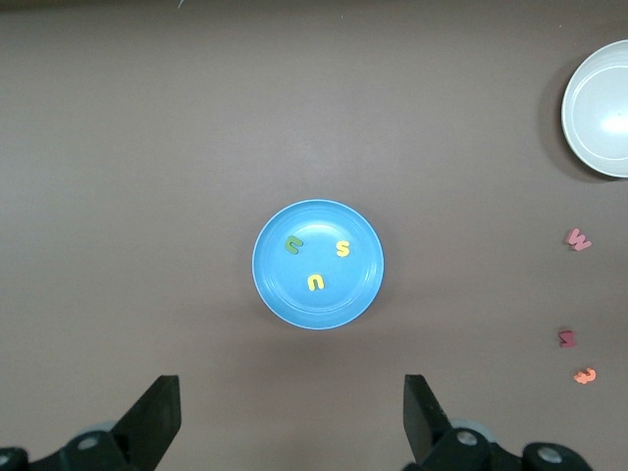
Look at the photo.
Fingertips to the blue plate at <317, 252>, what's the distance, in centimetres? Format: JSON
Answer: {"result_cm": 42.5}
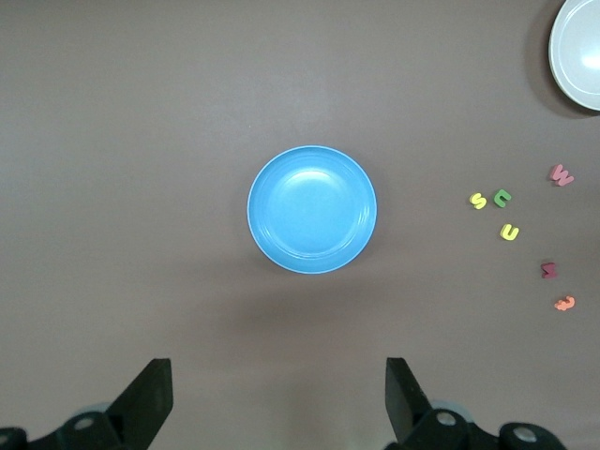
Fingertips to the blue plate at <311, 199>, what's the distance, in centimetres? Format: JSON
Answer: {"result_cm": 42.0}
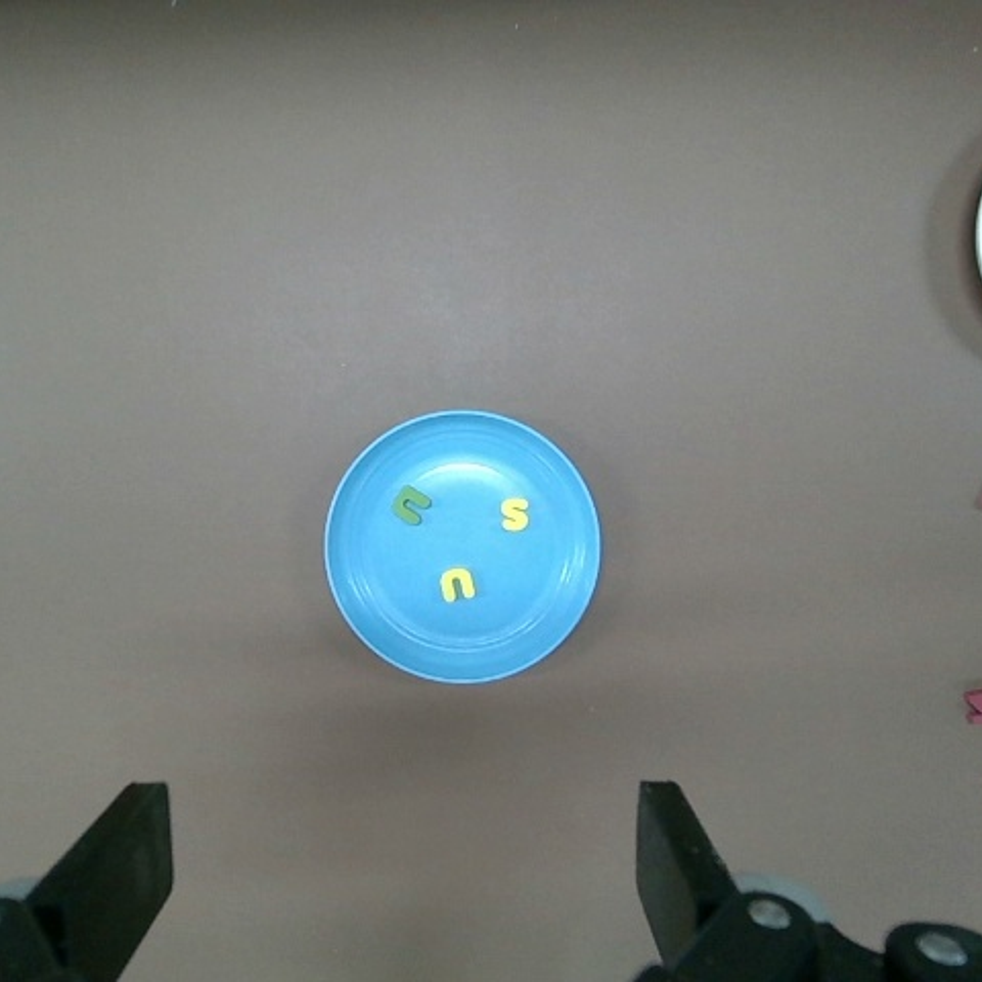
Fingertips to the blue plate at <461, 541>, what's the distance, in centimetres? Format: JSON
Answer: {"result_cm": 42.2}
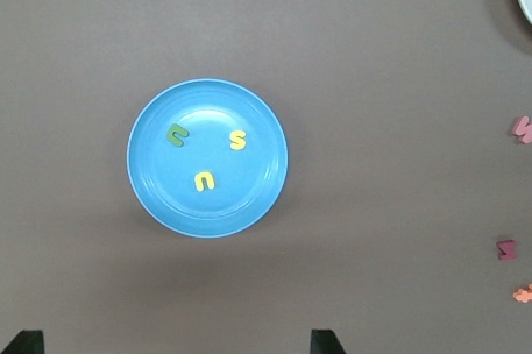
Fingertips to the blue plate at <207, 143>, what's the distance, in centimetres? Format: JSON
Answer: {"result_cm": 41.6}
